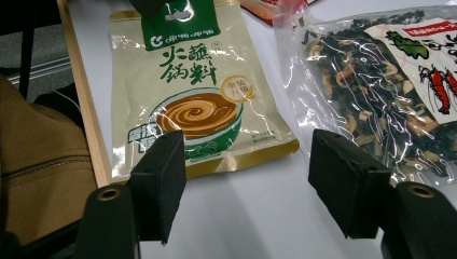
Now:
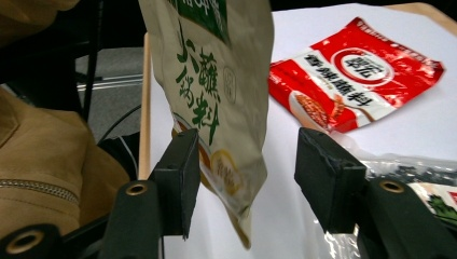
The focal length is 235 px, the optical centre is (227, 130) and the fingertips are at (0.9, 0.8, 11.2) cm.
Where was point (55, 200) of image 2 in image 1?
out of view
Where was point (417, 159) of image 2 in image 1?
[368, 13]
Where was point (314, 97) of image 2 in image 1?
out of view
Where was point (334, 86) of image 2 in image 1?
out of view
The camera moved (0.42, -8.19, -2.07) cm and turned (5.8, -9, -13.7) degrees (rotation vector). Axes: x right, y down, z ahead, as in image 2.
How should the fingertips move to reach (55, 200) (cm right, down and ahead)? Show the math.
Same point in image 1: out of view, so can't triangulate
Estimated depth ≈ 17.3 cm
Right of the camera = (x − centre x) × depth / focal length = (55 − 227) × 17.3 / 235 = -12.7 cm
Down from the camera = (y − centre y) × depth / focal length = (200 − 130) × 17.3 / 235 = 5.2 cm
From the fingertips = (right, down, depth) − fingertips = (-12.7, 5.2, 17.3) − (0.9, 0.8, 11.2) = (-13.6, 4.4, 6.1) cm
Would closing now pinch that exact spot? no
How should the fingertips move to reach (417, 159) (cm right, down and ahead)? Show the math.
Same point in image 1: (368, 13)
Lens distortion: small
Corrected for the turn = (368, 13) rotated by (-5.8, 9, 13.7) degrees = (441, 72)
Shift in y = 72 − 159 = -87 px
Pixels from centre = 72 − 130 = -58 px
Depth = (focal length × move down − pixels from centre × move ahead) / shift = (235 × (-8.19) − (-58) × (-2.07)) / (-87) = (-1924.65 − 120.06) / (-87) = -2044.71 / (-87) = 23.5 cm
Right of the camera ≈ 19.2 cm
Down from the camera ≈ 2.9 cm
From the fingertips = (right, down, depth) − fingertips = (19.2, 2.9, 23.5) − (0.9, 0.8, 11.2) = (18.3, 2.1, 12.3) cm
Would closing now pinch that exact spot? no
